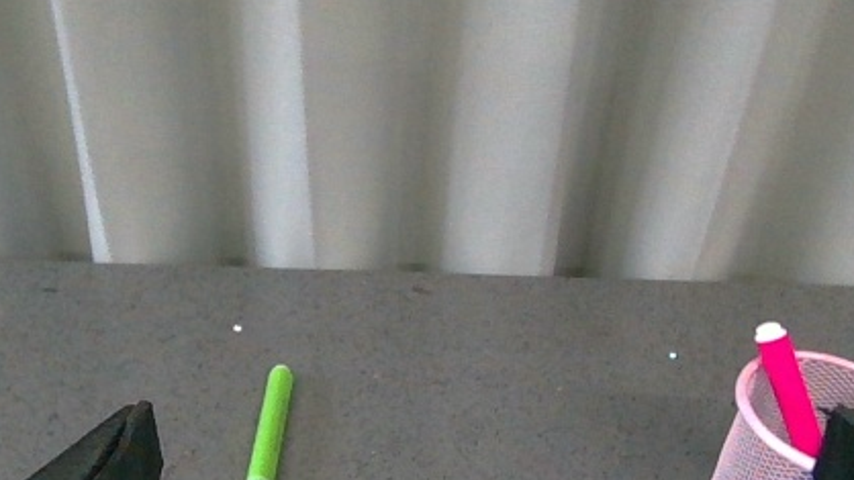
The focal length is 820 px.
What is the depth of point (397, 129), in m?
0.606
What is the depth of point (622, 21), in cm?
57.7
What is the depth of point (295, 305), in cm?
60.9
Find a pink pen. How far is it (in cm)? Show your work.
Pixel: (771, 338)
Endpoints: (767, 324), (811, 456)
Size in pixels = √((811 - 767)² + (456 - 324)²) = 139 px
Actual size ≈ 6.1 cm
Depth = focal length × actual size / size in pixels = 820 × 6.1 / 139 = 36.0 cm
